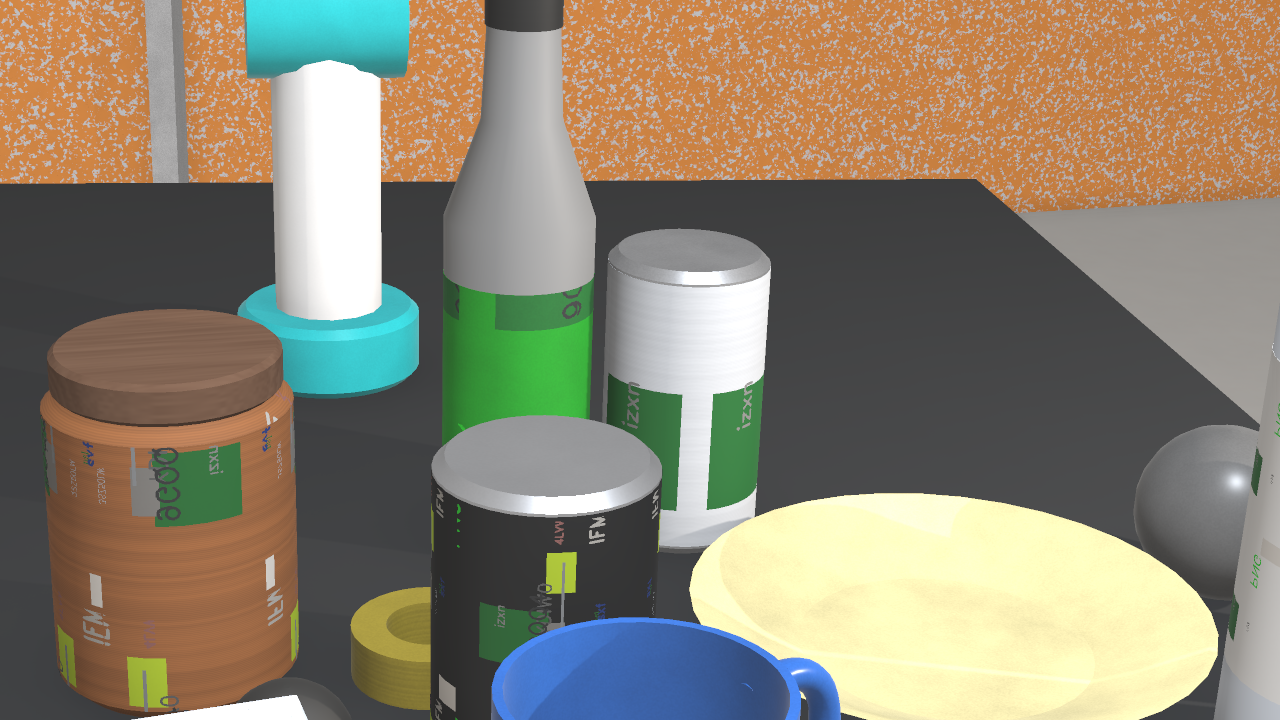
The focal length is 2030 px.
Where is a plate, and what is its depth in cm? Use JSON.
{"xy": [959, 609], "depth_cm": 79.0}
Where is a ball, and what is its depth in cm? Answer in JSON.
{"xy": [1198, 505], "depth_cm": 78.2}
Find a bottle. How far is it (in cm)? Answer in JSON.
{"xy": [518, 239], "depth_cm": 77.2}
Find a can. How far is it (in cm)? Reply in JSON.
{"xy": [690, 372], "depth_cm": 80.4}
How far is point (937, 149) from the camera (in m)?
3.606
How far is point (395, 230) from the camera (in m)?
1.242
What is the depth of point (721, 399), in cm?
81.1
